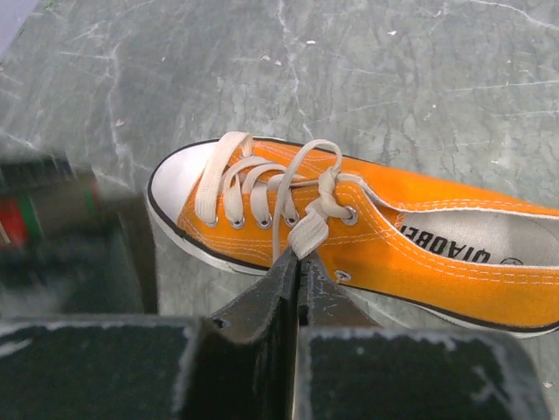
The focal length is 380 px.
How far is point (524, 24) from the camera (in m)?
0.26
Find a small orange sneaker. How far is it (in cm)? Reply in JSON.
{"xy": [258, 196], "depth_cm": 20.0}
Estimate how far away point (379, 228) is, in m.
0.16
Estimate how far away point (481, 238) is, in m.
0.18
